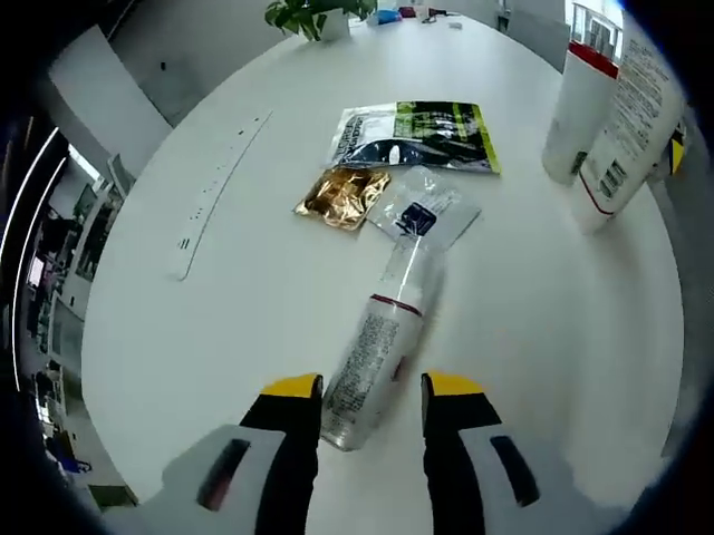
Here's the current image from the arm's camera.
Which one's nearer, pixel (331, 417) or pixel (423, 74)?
pixel (331, 417)

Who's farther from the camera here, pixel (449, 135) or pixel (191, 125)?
pixel (191, 125)

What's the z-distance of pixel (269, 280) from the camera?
17.2 cm

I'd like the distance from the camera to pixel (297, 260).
17.3 cm

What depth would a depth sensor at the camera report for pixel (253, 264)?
18.2 cm

